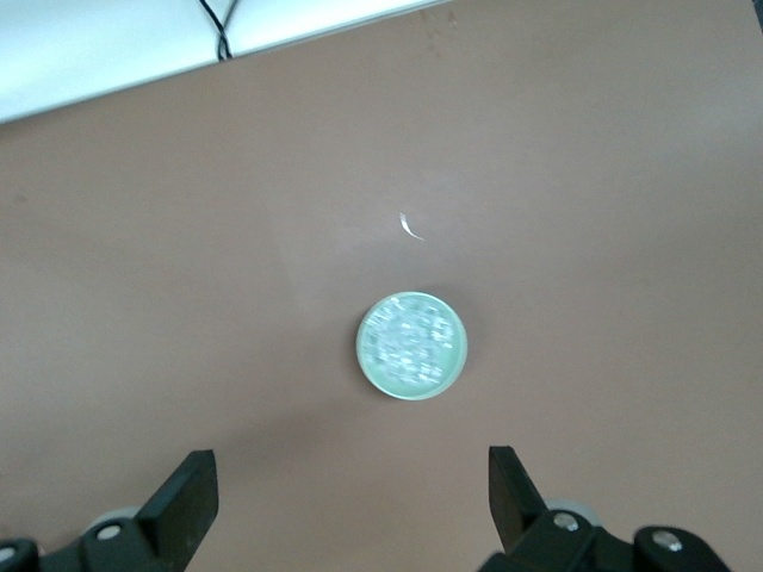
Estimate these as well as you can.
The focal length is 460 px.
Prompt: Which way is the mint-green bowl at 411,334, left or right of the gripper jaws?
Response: Looks like right.

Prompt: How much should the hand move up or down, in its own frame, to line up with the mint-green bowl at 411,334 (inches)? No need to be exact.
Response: Shift 2 inches down.

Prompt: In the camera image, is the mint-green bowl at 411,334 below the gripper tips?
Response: No.

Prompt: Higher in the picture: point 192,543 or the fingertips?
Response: In the picture, the fingertips appear higher than point 192,543.

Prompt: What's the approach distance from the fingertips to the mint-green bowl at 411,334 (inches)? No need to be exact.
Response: 17 inches forward.

